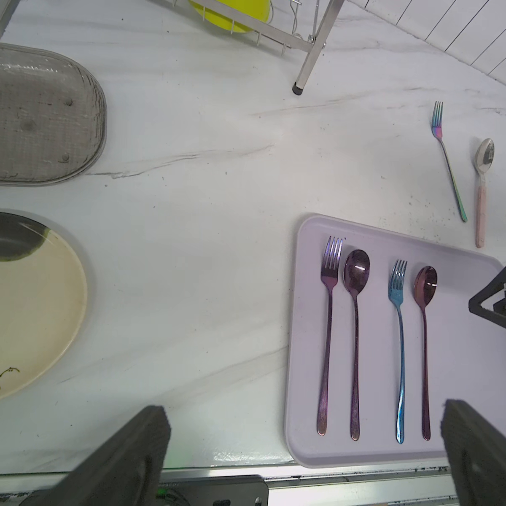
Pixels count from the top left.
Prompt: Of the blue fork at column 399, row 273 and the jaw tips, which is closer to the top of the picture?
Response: The blue fork at column 399, row 273

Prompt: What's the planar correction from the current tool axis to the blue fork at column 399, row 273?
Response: Right by 160 millimetres / down by 119 millimetres

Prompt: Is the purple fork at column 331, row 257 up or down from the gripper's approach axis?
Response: Down

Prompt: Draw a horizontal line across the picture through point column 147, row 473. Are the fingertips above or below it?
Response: Above

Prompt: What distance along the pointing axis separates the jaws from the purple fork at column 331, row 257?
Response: 266 millimetres

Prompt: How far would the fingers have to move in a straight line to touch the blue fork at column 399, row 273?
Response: 350 millimetres

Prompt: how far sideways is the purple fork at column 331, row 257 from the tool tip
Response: Right by 58 millimetres

